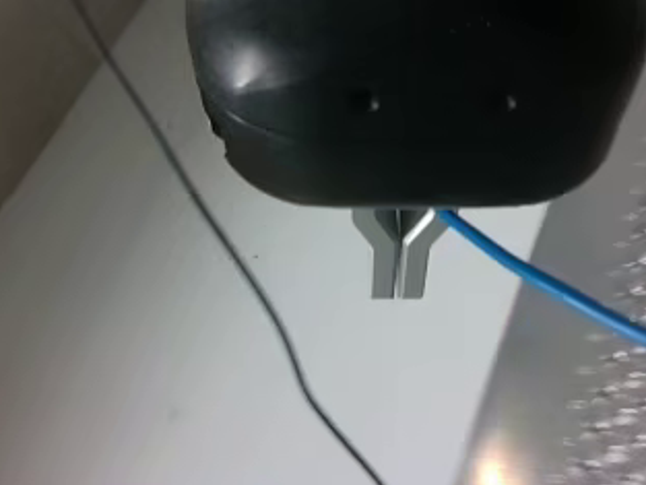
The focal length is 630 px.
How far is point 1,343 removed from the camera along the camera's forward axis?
1.813 m

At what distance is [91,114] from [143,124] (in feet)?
1.050

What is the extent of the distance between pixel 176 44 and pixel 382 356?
1563mm

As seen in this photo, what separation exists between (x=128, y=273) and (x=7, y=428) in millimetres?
488

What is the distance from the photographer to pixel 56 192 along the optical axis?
212.8 centimetres

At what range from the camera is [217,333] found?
144.2cm

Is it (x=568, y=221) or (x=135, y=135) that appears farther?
(x=135, y=135)

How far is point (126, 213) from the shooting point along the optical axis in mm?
1869

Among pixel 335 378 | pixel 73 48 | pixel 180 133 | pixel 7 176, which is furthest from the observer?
pixel 73 48

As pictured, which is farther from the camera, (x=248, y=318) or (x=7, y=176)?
(x=7, y=176)

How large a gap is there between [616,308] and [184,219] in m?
1.485

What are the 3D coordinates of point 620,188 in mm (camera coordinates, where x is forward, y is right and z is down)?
(378, 181, -33)

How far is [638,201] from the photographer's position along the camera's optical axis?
0.367 m

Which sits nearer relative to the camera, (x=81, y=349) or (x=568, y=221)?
(x=568, y=221)

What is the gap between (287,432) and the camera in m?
1.224

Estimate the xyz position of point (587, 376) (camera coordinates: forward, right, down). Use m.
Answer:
(0.326, 0.140, 0.071)

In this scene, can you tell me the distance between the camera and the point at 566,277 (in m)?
0.362

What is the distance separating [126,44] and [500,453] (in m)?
2.478

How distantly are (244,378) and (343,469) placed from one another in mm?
316

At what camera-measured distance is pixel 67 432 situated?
1.510 metres

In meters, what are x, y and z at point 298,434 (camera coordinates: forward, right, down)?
(1.212, -0.048, 0.374)

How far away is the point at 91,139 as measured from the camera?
221.2cm

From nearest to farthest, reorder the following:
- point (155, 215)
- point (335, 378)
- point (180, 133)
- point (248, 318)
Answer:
point (335, 378)
point (248, 318)
point (155, 215)
point (180, 133)
